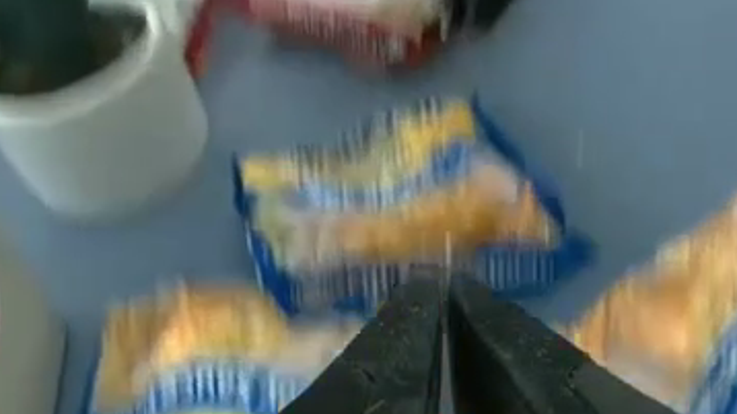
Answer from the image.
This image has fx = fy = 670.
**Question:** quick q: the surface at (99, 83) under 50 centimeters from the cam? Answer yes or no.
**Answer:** yes

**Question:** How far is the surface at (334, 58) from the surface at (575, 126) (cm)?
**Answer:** 14.8 centimeters

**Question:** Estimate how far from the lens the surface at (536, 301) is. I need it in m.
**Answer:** 0.279 meters

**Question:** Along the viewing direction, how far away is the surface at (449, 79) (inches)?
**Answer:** 14.7 inches

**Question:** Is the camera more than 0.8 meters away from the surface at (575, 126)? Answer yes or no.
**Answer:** no

